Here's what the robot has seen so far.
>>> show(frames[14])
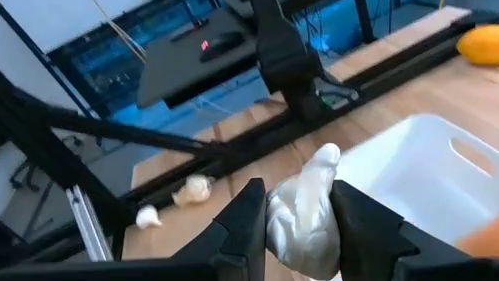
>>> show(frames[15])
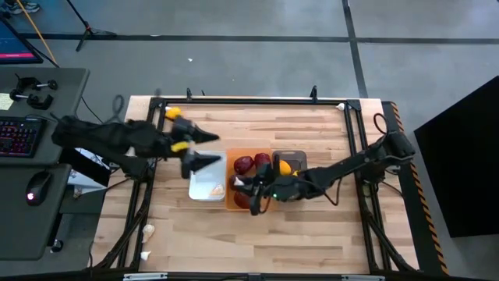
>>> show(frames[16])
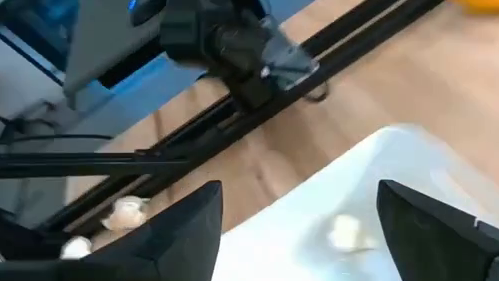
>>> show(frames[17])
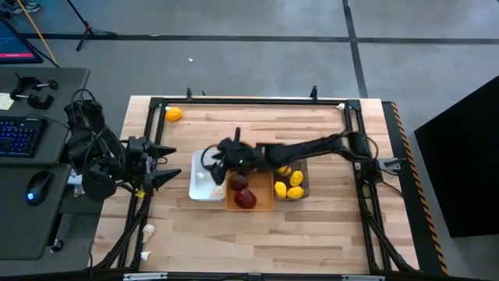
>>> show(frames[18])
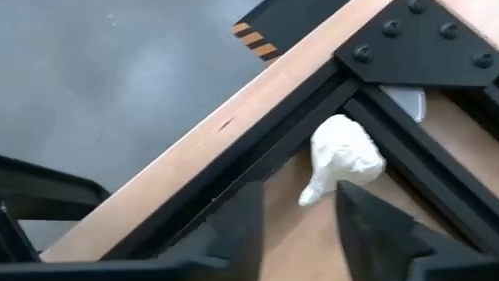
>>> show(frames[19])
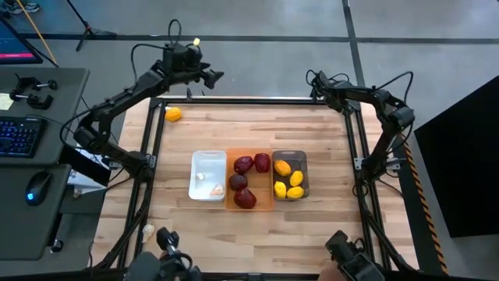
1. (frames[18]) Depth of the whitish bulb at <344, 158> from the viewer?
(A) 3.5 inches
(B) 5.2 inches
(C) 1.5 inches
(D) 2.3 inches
(B)
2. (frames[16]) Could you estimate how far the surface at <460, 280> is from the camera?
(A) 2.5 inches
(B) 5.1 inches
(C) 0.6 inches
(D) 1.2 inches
(A)
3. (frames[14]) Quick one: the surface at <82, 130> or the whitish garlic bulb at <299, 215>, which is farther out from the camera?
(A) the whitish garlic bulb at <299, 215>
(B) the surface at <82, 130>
(B)
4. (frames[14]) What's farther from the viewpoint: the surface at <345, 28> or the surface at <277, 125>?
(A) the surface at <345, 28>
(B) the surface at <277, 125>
(A)
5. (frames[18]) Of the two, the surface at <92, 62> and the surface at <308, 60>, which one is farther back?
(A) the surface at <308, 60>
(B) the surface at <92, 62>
(B)
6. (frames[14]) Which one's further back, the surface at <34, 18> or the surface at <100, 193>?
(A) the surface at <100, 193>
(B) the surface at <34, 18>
(B)
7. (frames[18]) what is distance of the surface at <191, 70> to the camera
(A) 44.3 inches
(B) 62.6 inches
(A)
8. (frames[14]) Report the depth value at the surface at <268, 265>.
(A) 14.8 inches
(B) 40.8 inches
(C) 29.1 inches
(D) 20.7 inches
(A)
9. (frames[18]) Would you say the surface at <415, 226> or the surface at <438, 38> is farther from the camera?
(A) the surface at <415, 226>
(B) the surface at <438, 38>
(B)
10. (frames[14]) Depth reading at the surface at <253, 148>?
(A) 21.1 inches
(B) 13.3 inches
(A)
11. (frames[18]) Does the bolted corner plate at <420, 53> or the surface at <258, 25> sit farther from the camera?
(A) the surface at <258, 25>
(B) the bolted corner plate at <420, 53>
(A)
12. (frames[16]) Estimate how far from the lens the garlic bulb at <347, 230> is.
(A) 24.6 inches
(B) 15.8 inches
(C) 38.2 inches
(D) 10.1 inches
(D)
